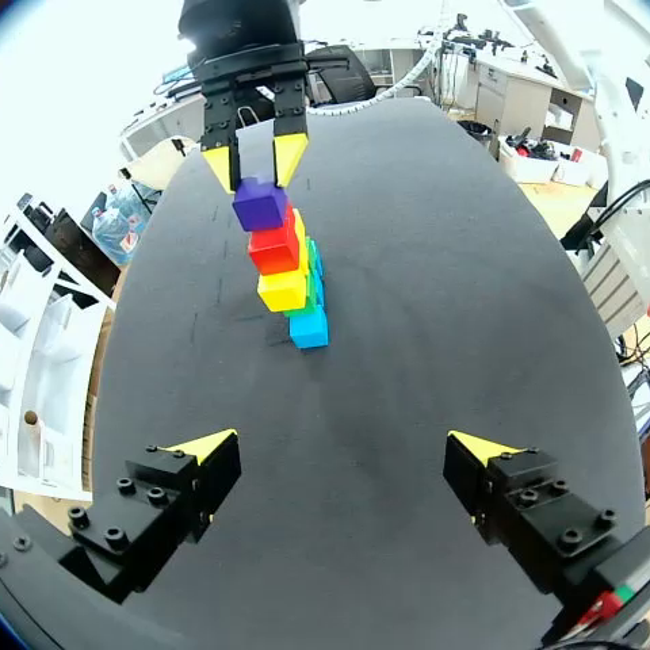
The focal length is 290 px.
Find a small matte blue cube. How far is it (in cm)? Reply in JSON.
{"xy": [308, 331], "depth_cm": 25.6}
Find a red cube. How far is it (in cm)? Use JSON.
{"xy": [275, 251], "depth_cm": 19.2}
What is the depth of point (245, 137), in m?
0.566
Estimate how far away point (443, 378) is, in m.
0.247
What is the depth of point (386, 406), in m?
0.243
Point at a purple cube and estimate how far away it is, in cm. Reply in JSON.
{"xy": [260, 202], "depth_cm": 17.0}
